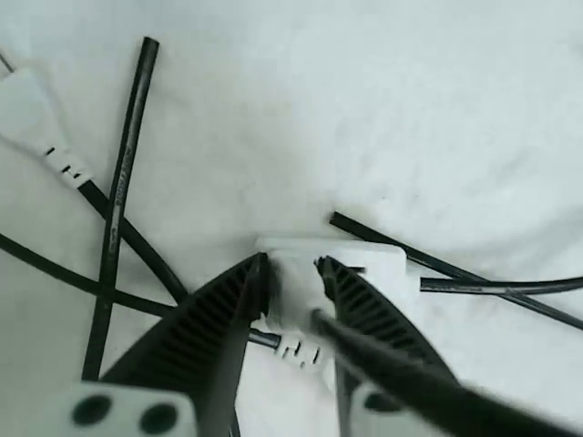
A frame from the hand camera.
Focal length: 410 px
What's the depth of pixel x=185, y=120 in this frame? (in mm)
145

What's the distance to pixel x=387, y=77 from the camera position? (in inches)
6.0

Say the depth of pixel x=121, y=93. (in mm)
142

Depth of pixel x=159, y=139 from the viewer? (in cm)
14.4

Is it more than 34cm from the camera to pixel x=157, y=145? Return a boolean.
False

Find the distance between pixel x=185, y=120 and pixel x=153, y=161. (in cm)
1.8

